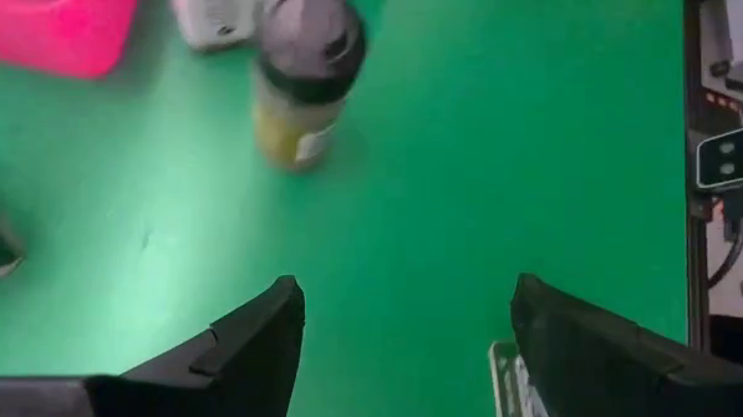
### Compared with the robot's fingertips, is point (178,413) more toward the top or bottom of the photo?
bottom

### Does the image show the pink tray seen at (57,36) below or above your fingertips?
above

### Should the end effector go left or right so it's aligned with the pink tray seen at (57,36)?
left

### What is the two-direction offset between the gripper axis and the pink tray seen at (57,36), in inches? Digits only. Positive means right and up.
[-5.9, 2.9]

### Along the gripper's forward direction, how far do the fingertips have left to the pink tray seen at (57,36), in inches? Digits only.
4.0

